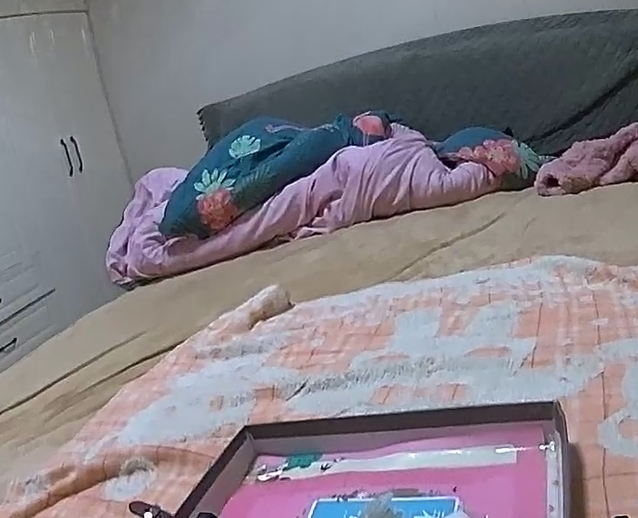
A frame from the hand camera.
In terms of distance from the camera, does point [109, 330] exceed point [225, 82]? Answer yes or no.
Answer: No.
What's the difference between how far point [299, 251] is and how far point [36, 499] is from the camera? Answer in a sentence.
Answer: Point [299, 251] is farther from the camera than point [36, 499] by 0.98 m.
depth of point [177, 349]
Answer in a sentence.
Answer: Looking through the camera, point [177, 349] is about 0.92 m away.
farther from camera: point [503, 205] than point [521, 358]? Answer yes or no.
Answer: Yes.
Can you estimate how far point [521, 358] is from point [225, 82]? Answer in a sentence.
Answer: A straight line from point [225, 82] to point [521, 358] would be 2.46 m long.
